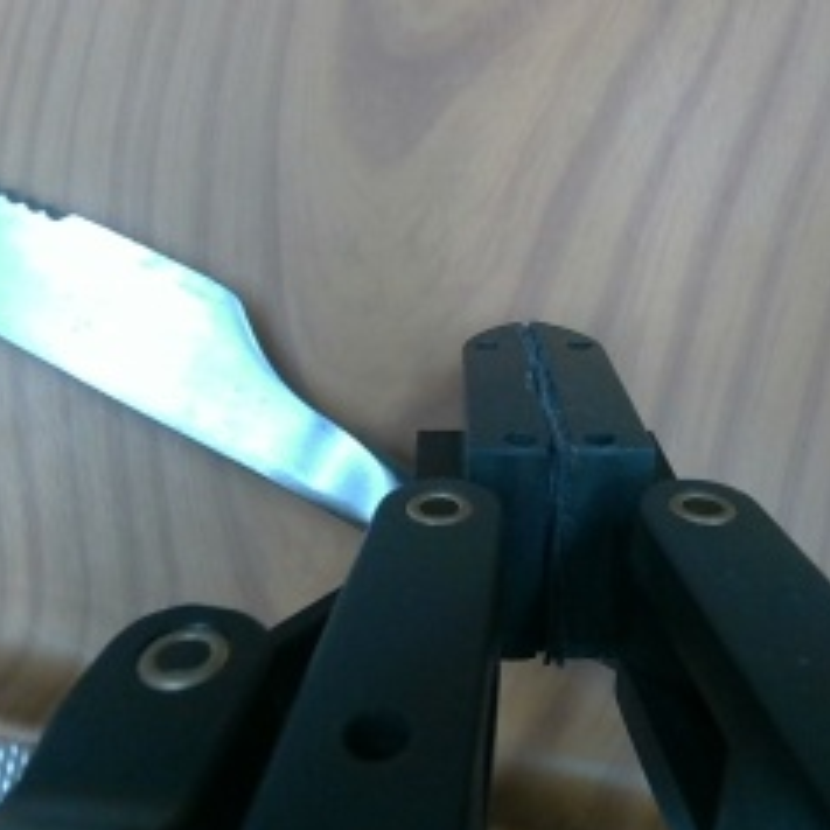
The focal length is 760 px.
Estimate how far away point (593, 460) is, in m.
0.078
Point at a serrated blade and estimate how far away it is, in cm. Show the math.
Location: (61, 316)
Edges: (33, 353), (99, 226)
Apparent size = √((99 − 33)² + (353 − 226)²) = 143 px
True size ≈ 2.1 cm
Distance from the camera = focal length × true size ÷ apparent size = 760 × 2.1 ÷ 143 = 11.2 cm
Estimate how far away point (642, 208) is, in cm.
11.3
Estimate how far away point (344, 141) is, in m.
0.112
